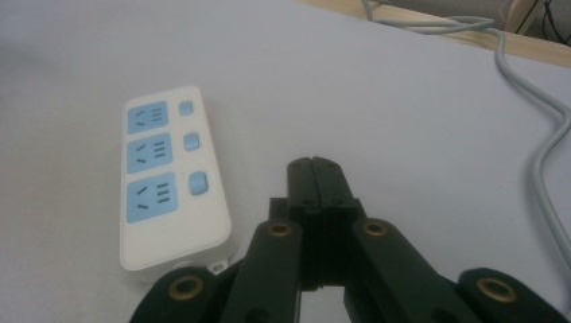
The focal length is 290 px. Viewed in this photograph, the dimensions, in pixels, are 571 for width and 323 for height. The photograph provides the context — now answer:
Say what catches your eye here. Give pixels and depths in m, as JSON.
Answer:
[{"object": "power strip", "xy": [171, 182], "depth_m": 0.210}]

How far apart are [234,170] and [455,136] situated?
20.2cm

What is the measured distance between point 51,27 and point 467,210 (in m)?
0.547

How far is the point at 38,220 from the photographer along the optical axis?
228mm

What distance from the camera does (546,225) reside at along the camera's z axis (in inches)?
8.41

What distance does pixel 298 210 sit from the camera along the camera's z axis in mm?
83

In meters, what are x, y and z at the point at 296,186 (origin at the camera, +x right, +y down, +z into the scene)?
(0.004, 0.008, 0.094)

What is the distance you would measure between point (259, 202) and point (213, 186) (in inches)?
1.63

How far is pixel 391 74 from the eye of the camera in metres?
0.322

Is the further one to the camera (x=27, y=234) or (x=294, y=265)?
(x=27, y=234)

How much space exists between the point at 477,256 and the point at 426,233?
0.035m

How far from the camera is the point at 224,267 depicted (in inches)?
7.76

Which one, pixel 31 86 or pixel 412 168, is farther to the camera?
pixel 31 86

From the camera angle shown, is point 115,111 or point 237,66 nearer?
point 115,111

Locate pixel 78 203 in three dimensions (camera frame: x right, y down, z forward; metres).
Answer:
(-0.167, 0.035, 0.235)

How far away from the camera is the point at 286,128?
278 millimetres

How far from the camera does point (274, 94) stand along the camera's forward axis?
0.307 meters

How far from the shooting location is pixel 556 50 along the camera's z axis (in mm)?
368
